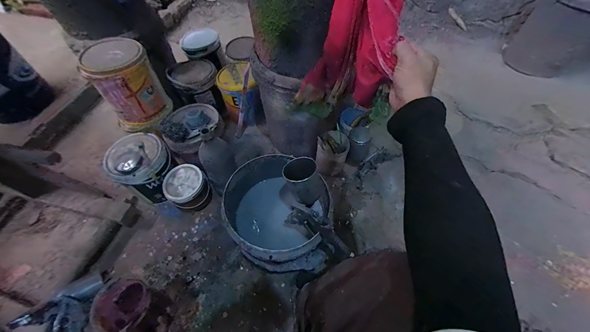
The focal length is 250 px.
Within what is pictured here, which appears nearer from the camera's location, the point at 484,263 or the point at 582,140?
the point at 484,263

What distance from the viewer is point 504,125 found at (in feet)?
3.652

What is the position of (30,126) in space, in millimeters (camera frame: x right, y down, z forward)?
(-1260, -187, 1182)

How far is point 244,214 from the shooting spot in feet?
2.447

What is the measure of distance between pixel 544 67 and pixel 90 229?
2280mm

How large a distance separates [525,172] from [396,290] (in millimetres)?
985

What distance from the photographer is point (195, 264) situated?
0.800m

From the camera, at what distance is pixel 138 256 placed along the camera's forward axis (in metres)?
0.834

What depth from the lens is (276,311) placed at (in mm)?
720

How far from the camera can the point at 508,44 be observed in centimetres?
143.5

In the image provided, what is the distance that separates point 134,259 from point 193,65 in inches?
32.96

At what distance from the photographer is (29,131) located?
1179mm

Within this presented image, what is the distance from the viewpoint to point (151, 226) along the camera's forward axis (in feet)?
2.960

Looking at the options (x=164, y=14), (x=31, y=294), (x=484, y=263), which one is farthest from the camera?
(x=164, y=14)

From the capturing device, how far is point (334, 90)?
1.943ft

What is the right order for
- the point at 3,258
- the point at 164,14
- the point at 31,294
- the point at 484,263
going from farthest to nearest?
the point at 164,14 > the point at 3,258 > the point at 31,294 > the point at 484,263

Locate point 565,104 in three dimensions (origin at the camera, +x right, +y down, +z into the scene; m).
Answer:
(1.408, -0.318, 1.294)

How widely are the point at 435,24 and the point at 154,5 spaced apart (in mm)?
1928

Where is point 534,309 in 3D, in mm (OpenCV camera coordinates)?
(646, 387, 670)

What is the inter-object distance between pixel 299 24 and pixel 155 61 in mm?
791

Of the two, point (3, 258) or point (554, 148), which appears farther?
point (554, 148)

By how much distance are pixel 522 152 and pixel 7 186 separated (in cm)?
200.9

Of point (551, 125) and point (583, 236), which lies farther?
point (551, 125)
